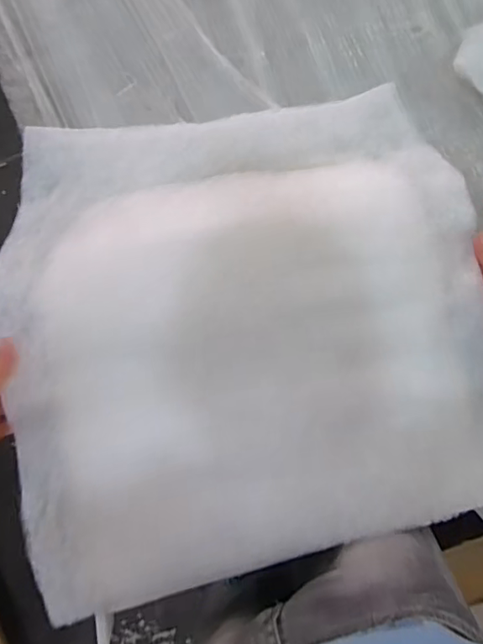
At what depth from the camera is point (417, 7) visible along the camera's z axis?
0.537m

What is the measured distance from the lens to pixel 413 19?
0.541 metres

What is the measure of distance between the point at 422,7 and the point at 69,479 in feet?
2.341

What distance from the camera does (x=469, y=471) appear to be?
580 mm

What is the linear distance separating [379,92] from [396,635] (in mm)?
568

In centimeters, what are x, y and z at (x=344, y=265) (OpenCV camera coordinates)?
(11.7, -6.8, 52.1)

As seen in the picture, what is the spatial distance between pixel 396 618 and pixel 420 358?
0.787 feet

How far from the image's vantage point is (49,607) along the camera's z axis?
585mm

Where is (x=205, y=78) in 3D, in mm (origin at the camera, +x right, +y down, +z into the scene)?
(-46, -312, 556)

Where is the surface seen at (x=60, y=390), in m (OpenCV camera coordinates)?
(-0.188, 0.061, 0.555)

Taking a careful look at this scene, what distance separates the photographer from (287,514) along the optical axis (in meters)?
0.580

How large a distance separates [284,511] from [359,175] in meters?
0.376

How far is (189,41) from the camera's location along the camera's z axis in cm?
54.4

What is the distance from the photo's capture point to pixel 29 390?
543 mm

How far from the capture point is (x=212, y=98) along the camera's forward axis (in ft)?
1.849

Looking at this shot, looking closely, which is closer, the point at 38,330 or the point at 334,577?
the point at 38,330

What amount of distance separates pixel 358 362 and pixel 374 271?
0.103 m

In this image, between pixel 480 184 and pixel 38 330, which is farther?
pixel 480 184

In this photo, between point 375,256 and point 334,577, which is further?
point 334,577

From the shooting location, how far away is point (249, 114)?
1.792 ft

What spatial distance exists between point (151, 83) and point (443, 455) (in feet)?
1.859
